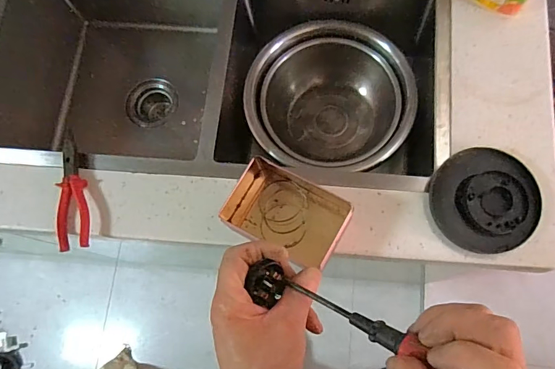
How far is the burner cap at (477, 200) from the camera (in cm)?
58.6
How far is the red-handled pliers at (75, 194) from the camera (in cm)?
60.1
